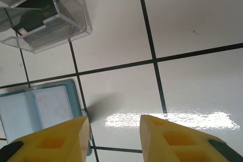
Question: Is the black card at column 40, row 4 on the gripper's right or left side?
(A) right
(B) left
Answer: B

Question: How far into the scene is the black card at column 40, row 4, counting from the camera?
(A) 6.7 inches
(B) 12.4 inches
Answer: A

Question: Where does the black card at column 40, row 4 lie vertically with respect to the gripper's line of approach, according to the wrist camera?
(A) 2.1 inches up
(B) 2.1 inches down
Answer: A

